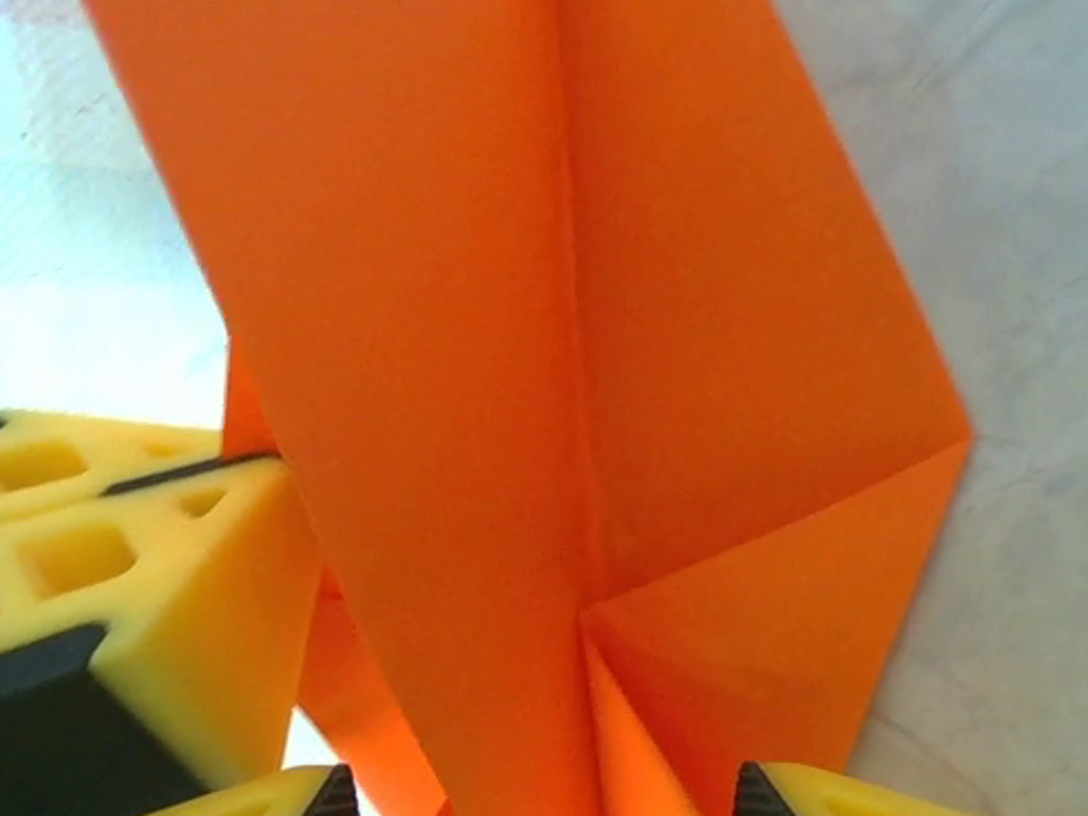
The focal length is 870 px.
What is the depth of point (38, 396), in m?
0.365
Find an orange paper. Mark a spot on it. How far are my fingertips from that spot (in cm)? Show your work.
Where the fingertips would meet: pixel (545, 808), depth ≈ 9.3 cm
Orange paper: pixel (613, 412), depth ≈ 10.4 cm
Ahead = object depth - fingertip depth = 10.4 - 9.3 = 1.1 cm
Right of the fingertips ≈ 0.8 cm
Down from the fingertips ≈ -4.3 cm
Total distance = √(ahead² + right² + down²) = √(1.1² + 0.8² + (-4.3)²) = 4.5 cm
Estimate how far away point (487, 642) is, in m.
0.102
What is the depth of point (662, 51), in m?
0.092
